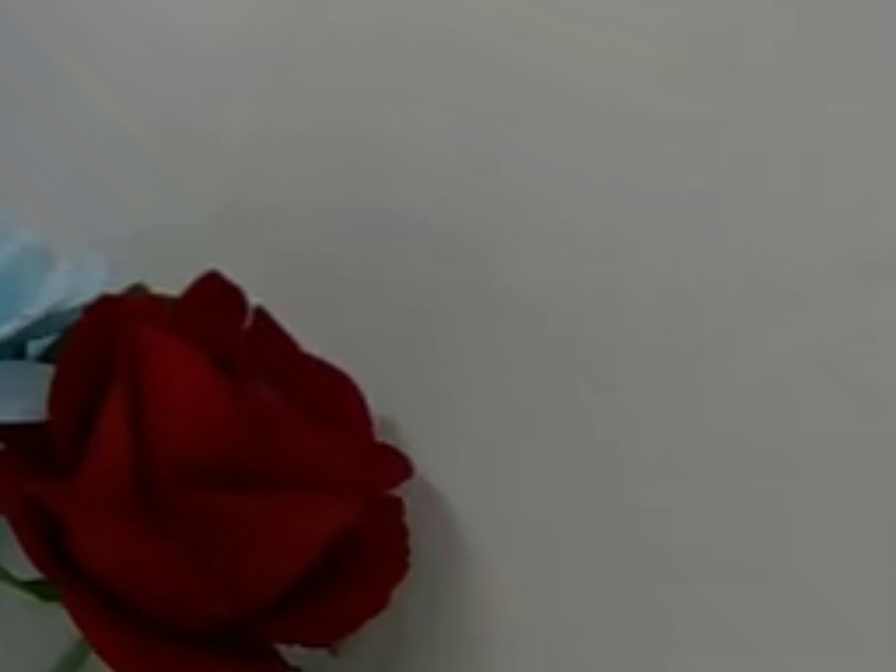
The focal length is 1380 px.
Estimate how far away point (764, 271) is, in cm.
28.3
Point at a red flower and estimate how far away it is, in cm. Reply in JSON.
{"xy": [197, 491], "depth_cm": 27.1}
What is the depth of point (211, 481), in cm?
27.1
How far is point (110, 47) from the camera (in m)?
0.390
